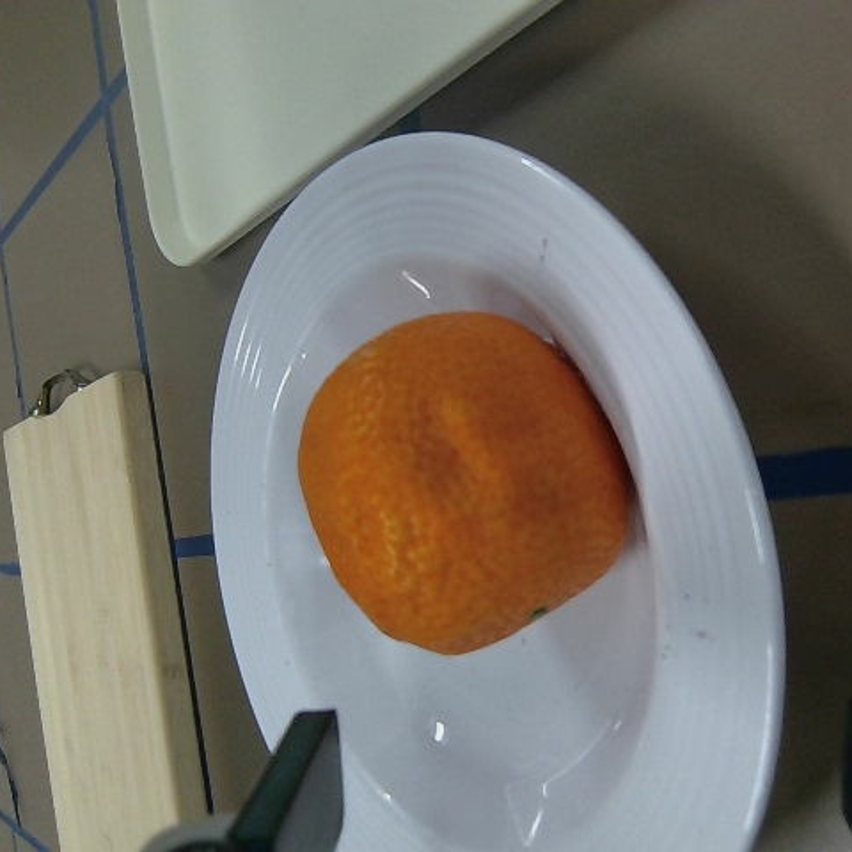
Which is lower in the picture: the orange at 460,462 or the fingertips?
The fingertips are lower in the picture.
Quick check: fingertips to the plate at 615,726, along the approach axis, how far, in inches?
Still 1.4 inches.
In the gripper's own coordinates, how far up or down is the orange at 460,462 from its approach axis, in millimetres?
You'd move 50 millimetres up.
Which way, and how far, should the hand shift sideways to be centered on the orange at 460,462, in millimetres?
Close to 24 millimetres left.
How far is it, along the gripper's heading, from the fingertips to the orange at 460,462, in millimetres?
That'd be 6 millimetres.
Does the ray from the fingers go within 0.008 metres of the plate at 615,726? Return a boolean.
False
